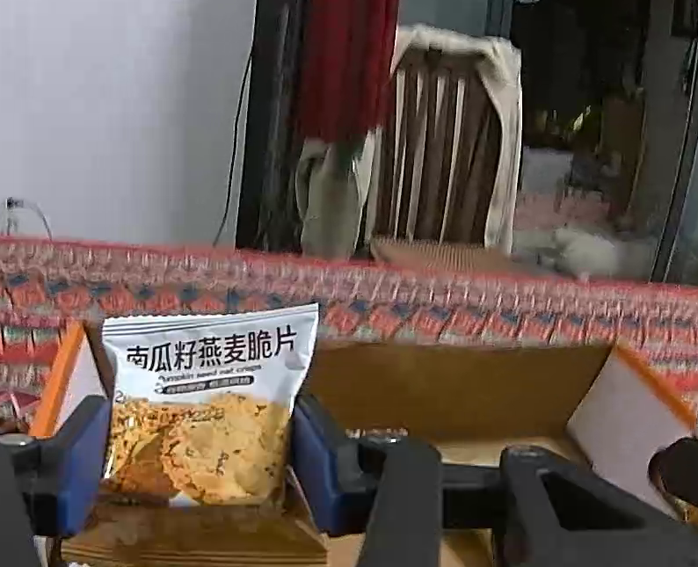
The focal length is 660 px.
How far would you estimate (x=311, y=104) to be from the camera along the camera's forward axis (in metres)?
1.487

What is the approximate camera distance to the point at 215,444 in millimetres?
130

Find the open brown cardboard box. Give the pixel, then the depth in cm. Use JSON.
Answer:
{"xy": [458, 380], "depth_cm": 37.5}

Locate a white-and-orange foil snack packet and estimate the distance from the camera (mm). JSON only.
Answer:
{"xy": [207, 410], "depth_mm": 134}

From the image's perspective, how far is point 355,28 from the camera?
138.0 cm

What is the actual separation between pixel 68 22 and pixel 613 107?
10.614 feet

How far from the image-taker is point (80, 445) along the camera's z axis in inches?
4.17

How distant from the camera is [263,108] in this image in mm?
1713

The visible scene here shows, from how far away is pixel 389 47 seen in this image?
1.416 metres

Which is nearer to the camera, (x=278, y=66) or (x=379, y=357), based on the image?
(x=379, y=357)

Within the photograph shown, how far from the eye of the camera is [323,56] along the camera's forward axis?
1.412 metres

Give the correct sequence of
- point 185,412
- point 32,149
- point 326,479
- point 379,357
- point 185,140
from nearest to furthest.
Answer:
point 326,479 < point 185,412 < point 379,357 < point 32,149 < point 185,140

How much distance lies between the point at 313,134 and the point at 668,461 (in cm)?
139.4

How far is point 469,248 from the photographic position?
1693 millimetres

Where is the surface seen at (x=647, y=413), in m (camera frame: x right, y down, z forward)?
(0.178, 0.076, 0.352)

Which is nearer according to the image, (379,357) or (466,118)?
(379,357)

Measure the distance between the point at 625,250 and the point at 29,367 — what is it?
9.912 ft

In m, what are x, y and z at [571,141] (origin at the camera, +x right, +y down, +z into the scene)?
(1.385, -0.824, 3.787)
